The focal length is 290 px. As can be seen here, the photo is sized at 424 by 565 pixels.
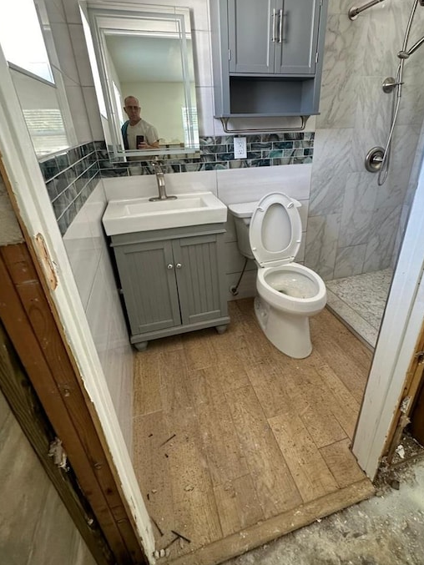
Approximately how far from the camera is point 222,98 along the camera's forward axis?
1460 mm

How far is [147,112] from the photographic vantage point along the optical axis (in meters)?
1.55

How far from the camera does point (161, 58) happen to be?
4.82 feet

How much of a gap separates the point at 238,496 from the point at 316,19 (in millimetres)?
2160

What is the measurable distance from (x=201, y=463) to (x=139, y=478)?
0.24 m

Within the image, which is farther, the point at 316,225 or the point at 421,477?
the point at 316,225

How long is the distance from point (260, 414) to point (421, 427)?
66 centimetres

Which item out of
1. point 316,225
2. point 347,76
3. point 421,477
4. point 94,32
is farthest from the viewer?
point 316,225

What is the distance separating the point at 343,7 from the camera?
1.48 m

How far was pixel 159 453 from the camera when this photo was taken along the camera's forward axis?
4.30 ft

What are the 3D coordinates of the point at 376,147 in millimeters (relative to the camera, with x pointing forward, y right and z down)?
(1905, 1165, -962)

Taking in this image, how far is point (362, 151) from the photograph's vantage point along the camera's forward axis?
6.26 ft

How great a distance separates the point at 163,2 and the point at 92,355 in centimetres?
170

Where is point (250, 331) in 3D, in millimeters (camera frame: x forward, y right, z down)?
(1908, 260, 307)

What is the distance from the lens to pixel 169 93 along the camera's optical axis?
1528mm

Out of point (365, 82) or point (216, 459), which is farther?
point (365, 82)

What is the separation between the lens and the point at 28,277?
1.62 ft

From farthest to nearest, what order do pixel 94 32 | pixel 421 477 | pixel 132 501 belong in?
pixel 94 32, pixel 421 477, pixel 132 501

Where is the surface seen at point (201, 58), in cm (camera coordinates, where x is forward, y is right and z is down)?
(149, -5, -122)

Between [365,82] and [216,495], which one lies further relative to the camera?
[365,82]

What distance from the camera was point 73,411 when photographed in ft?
2.15

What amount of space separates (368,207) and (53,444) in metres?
2.31

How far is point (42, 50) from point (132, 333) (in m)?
1.30
